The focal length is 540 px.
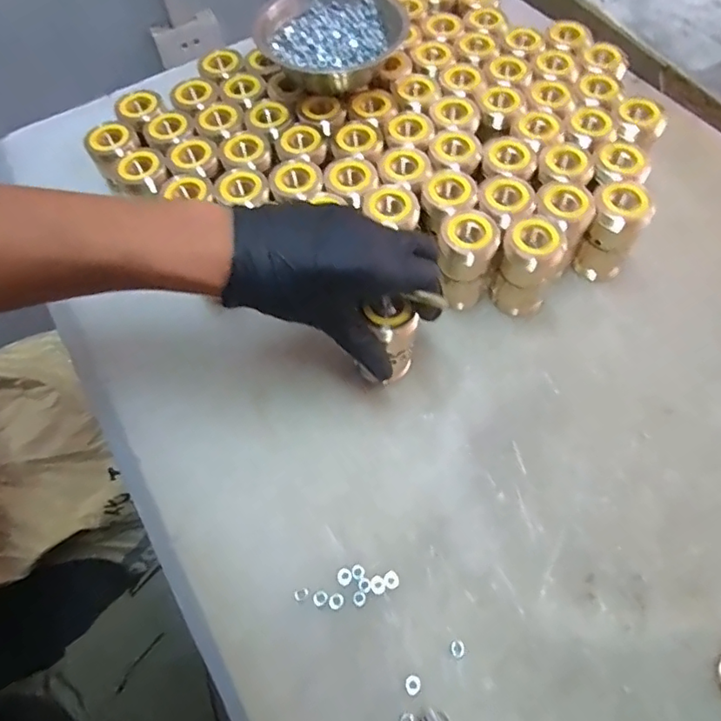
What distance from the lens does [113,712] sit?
1.422ft

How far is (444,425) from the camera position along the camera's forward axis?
1.268ft

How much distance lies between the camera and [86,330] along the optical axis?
1.394 feet

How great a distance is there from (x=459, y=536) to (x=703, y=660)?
150 mm

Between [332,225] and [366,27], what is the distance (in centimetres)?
26.6

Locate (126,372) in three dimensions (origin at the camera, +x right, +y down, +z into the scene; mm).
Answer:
(-181, 9, 422)

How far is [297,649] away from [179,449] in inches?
6.26

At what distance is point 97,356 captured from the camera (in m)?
0.42

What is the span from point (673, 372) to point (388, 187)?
0.25 metres

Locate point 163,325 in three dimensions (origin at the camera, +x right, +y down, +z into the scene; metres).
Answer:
(-0.157, -0.028, 0.433)

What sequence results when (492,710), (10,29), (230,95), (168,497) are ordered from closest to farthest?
(492,710) → (168,497) → (230,95) → (10,29)

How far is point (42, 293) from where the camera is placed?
1.001 feet

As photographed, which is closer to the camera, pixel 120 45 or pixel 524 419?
pixel 524 419

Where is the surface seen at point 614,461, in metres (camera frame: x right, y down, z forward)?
(0.173, 0.068, 0.370)

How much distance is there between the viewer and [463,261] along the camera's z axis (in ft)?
1.26

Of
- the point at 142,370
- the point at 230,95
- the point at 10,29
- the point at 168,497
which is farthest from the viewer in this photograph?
the point at 10,29

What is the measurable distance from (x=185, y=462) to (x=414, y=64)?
392mm

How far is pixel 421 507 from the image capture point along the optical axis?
358mm

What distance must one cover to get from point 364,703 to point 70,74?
72.4cm

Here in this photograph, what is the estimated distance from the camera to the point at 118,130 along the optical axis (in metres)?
0.45

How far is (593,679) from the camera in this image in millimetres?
311

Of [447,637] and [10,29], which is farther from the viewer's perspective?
[10,29]

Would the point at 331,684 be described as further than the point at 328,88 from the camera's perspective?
No
